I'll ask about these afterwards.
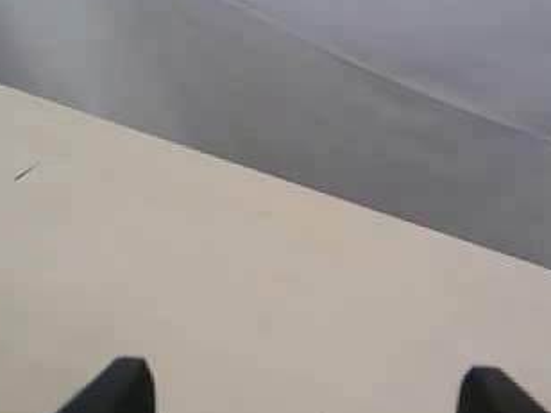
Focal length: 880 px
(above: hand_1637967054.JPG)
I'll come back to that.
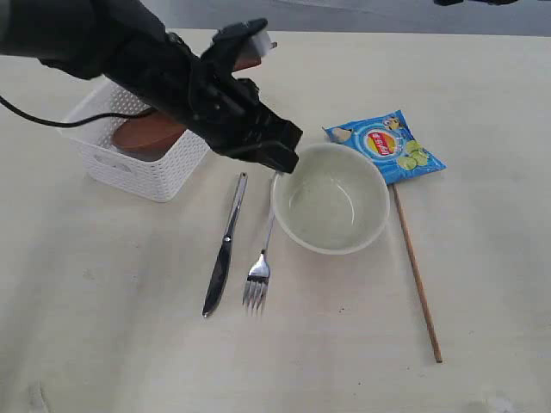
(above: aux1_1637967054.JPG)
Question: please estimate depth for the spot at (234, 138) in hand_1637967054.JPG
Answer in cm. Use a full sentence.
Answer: Along the camera's viewing axis, the spot at (234, 138) in hand_1637967054.JPG is 101.5 cm out.

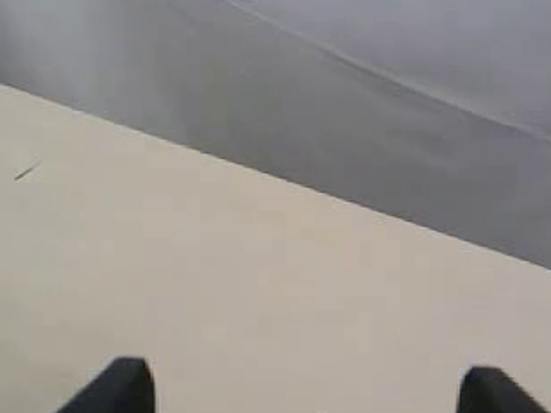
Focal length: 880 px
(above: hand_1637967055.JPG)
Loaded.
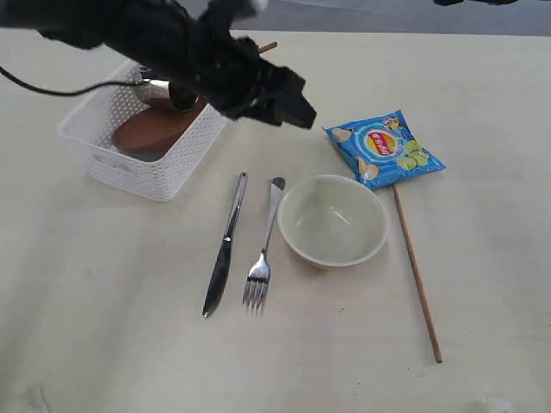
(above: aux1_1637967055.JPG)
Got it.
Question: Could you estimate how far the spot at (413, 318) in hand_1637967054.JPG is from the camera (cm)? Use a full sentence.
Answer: The estimated depth of the spot at (413, 318) in hand_1637967054.JPG from the camera is 52.5 cm.

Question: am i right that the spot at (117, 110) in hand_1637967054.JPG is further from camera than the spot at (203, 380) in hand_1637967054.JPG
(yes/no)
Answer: Yes.

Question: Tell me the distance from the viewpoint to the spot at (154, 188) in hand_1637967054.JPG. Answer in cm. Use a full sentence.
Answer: The distance from the camera to the spot at (154, 188) in hand_1637967054.JPG is 58.3 cm.

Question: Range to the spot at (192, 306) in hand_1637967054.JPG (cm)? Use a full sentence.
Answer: Measured from the camera, the spot at (192, 306) in hand_1637967054.JPG is 51.4 cm away.

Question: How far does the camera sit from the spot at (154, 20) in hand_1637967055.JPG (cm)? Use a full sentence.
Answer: The estimated depth of the spot at (154, 20) in hand_1637967055.JPG from the camera is 95.2 cm.

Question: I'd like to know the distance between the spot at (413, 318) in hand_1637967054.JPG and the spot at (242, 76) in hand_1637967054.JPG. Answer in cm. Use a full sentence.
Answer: The straight-line distance between the spot at (413, 318) in hand_1637967054.JPG and the spot at (242, 76) in hand_1637967054.JPG is 48.6 cm.

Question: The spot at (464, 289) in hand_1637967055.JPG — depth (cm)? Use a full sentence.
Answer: Relative to the camera, the spot at (464, 289) in hand_1637967055.JPG sits at a depth of 54.7 cm.

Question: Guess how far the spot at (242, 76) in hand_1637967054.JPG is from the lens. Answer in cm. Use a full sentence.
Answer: The spot at (242, 76) in hand_1637967054.JPG appears at a camera distance of 94.8 cm.

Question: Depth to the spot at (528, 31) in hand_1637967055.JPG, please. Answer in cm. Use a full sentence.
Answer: Relative to the camera, the spot at (528, 31) in hand_1637967055.JPG sits at a depth of 76.6 cm.

